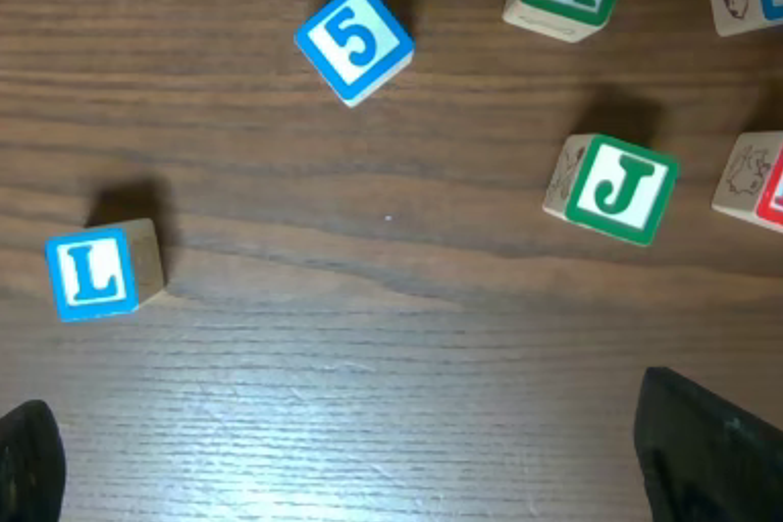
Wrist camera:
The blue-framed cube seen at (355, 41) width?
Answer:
It measures about 3.0 cm.
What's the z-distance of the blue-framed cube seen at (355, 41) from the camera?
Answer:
Somewhere near 21.9 cm.
